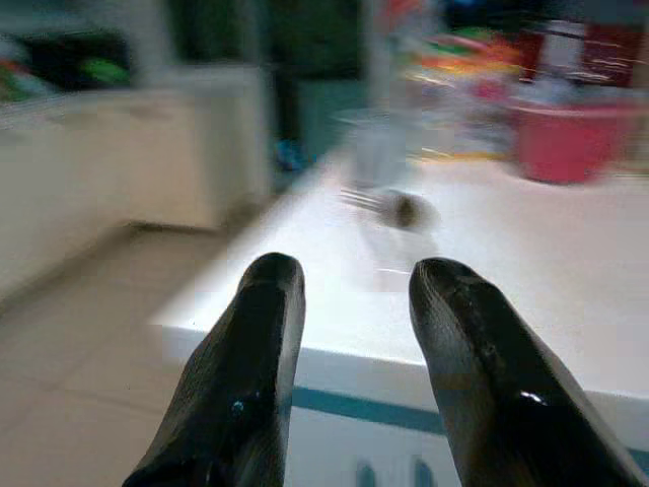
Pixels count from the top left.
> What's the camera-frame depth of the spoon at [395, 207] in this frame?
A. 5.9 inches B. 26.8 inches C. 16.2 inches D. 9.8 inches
C
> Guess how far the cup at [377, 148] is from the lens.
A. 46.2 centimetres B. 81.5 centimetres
A
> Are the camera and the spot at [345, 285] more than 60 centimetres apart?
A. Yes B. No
B
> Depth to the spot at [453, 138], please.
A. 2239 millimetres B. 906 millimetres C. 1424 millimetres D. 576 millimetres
D
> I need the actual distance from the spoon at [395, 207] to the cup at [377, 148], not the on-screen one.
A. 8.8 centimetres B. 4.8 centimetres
A
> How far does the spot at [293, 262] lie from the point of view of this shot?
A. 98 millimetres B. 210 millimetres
A
